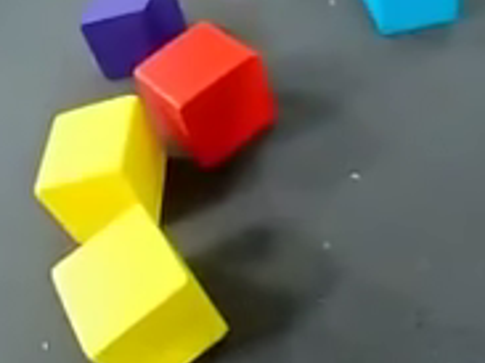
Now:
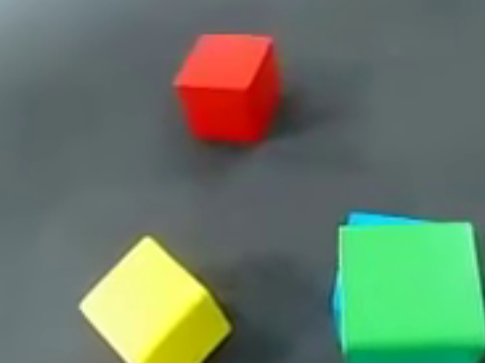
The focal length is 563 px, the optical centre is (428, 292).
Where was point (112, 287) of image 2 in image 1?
out of view
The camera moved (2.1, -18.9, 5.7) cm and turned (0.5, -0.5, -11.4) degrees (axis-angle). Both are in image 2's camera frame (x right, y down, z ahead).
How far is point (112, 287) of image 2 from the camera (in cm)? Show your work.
In image 1: out of view, so can't triangulate
Estimated depth ~ 14.2 cm
